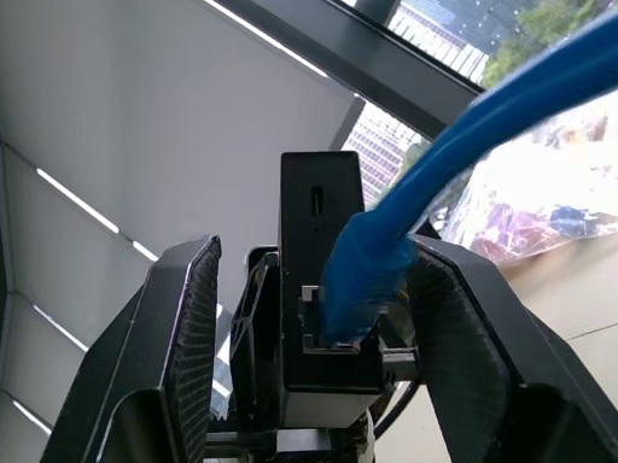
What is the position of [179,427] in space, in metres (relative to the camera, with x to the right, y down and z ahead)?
(-0.018, 0.027, 0.064)

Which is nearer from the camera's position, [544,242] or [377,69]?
[544,242]

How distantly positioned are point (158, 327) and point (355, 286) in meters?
0.03

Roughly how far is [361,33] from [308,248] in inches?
35.97

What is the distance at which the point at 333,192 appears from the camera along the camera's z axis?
0.415 feet

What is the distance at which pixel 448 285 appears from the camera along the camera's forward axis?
0.258 ft

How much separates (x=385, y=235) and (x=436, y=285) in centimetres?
1.8

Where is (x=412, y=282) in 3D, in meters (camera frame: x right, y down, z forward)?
(0.019, 0.010, 0.093)

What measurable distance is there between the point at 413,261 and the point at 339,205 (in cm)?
4.8

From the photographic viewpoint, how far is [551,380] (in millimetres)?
64

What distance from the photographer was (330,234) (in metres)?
0.12

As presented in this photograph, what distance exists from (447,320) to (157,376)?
4.6 centimetres

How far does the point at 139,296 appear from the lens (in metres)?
0.07

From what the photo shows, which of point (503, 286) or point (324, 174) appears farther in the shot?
point (324, 174)

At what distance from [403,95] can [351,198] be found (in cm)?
85.8

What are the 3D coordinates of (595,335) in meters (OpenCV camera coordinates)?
(0.218, 0.079, 0.379)

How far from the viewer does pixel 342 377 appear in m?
0.10

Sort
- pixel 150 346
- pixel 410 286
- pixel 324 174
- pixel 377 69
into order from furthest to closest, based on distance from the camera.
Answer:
pixel 377 69
pixel 324 174
pixel 410 286
pixel 150 346

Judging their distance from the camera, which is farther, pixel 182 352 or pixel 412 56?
pixel 412 56

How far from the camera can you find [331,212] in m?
0.12

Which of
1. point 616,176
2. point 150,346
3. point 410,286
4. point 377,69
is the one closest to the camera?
point 150,346

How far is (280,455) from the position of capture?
161mm

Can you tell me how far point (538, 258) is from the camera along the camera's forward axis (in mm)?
506
